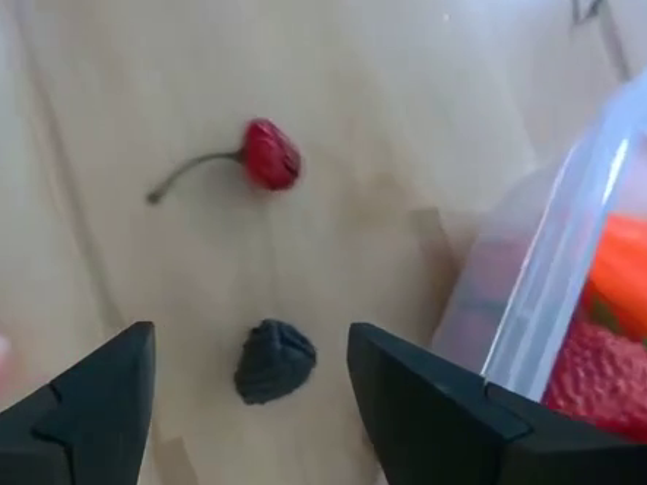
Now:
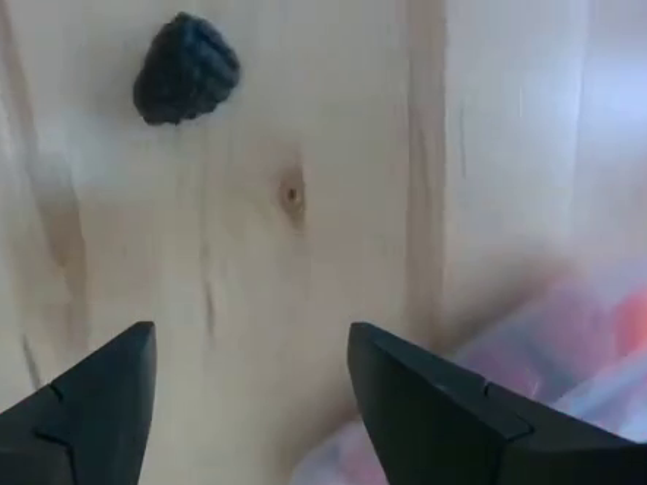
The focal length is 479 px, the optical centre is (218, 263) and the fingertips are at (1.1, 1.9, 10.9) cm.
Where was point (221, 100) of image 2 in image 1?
[301, 382]
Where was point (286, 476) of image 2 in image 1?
out of view
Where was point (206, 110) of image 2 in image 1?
[289, 391]
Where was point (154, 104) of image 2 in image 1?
[248, 389]
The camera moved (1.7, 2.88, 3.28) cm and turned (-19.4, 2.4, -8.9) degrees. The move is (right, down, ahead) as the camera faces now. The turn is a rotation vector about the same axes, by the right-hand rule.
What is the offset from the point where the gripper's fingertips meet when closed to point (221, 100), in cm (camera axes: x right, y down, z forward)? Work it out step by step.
Match in image 1: (301, 382)
Lens distortion: small
With the camera's turn undone = (301, 382) rotated by (19.4, -2.4, 8.9) degrees = (272, 227)
Disparity in y = 227 - 100 = 127 px
Pixels from centre = 227 - 263 = -36 px
Depth = (focal length × move down - pixels from centre × move ahead) / disparity = (479 × 2.88 - (-36) × 3.28) / 127 = (1379.52 - (-118.08)) / 127 = 1497.6 / 127 = 11.8 cm
Right of the camera = (x - centre x) × depth / focal length = (221 - 218) × 11.8 / 479 = 0.1 cm
Down from the camera = (y - centre y) × depth / focal length = (100 - 263) × 11.8 / 479 = -4.0 cm
From the fingertips = (right, down, depth) - fingertips = (0.1, -4.0, 11.8) - (1.1, 1.9, 10.9) = (-1.0, -5.9, 0.9) cm
Between the fingers? no
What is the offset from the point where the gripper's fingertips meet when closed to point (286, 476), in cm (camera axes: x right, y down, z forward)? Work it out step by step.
Match in image 1: out of view, so can't triangulate
Estimated depth ≈ 16.3 cm
Right of the camera = (x - centre x) × depth / focal length = (286 - 218) × 16.3 / 479 = 2.3 cm
Down from the camera = (y - centre y) × depth / focal length = (476 - 263) × 16.3 / 479 = 7.2 cm
From the fingertips = (right, down, depth) - fingertips = (2.3, 7.2, 16.3) - (1.1, 1.9, 10.9) = (1.2, 5.3, 5.4) cm
Between the fingers? no
